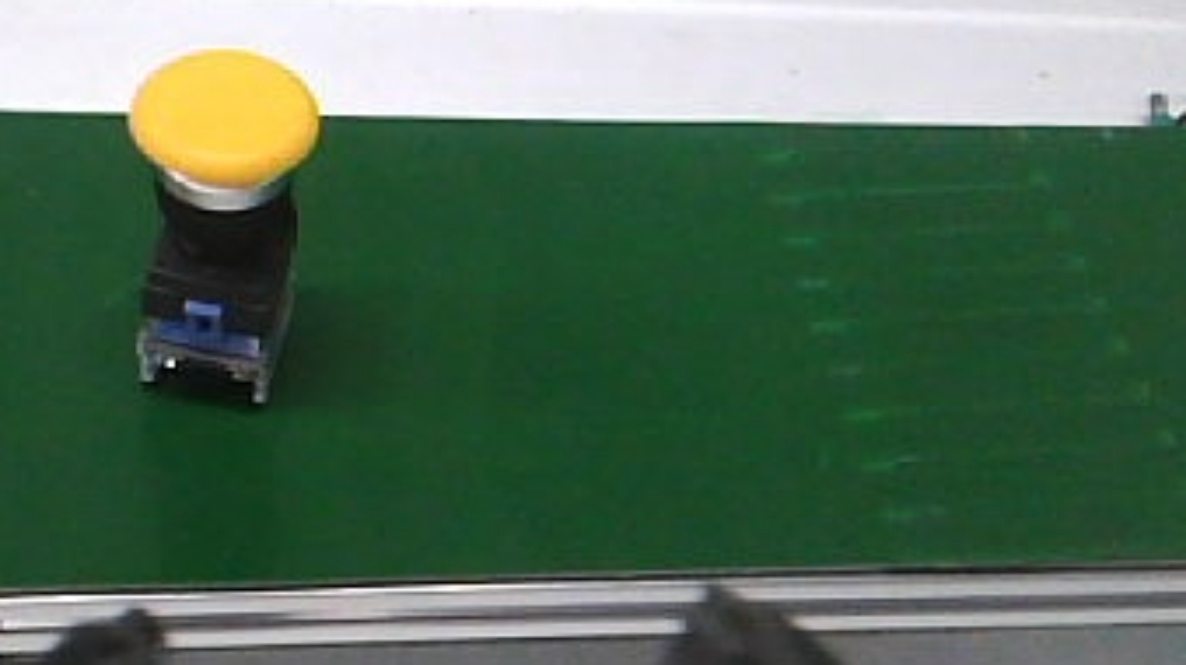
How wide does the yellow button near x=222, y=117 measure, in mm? 37
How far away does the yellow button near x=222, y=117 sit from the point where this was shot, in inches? 13.3
